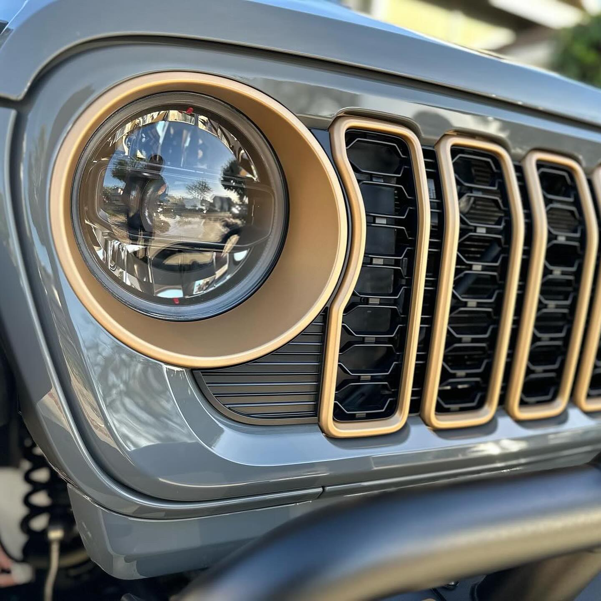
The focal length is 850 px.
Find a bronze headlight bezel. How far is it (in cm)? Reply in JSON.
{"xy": [288, 273], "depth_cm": 72.1}
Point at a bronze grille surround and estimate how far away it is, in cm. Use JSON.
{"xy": [355, 270], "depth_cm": 69.6}
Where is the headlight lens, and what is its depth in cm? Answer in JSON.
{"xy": [179, 206], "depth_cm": 66.6}
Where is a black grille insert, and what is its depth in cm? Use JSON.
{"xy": [379, 281], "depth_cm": 73.6}
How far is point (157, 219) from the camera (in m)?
0.660
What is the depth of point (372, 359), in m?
0.759
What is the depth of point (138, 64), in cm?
62.4
